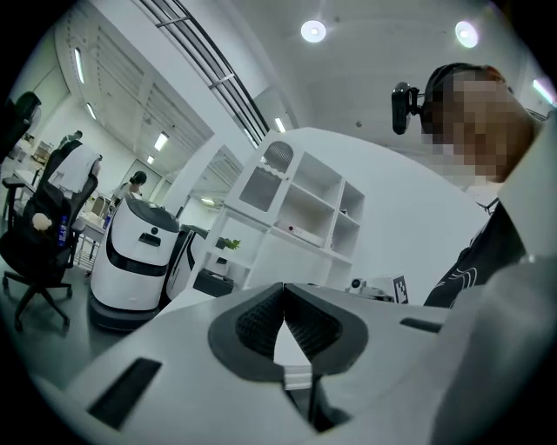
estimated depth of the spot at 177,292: 38.9 inches.
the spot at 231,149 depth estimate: 78.6 inches.
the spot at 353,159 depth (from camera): 61.6 inches.
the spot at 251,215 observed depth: 27.9 inches.
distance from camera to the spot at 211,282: 24.6 inches.
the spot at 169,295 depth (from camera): 38.6 inches.
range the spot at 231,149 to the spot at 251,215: 73.4 inches.
